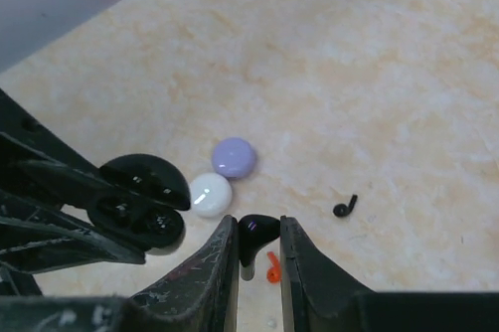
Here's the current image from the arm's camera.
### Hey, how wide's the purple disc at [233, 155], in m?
0.049

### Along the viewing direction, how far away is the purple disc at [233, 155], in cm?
43.3

